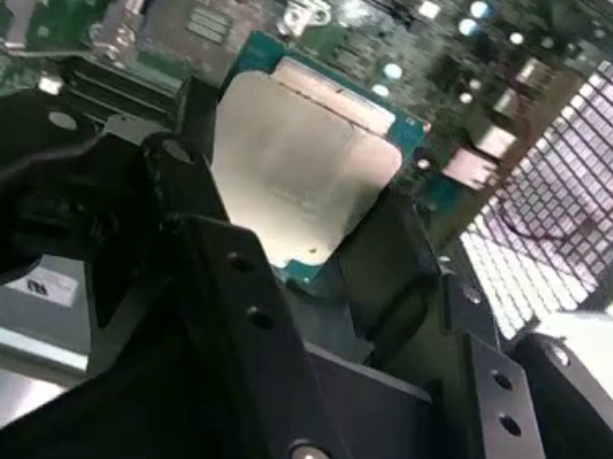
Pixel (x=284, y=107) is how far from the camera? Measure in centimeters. Somewhere near 13.8 centimeters.
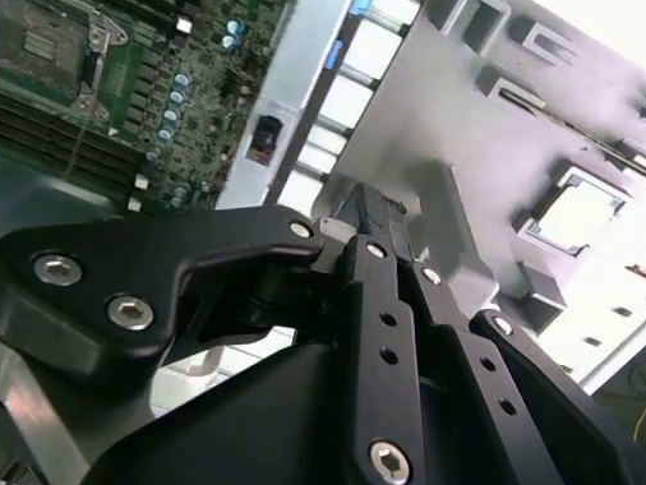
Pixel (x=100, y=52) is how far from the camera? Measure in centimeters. Somewhere near 32.5 centimeters.
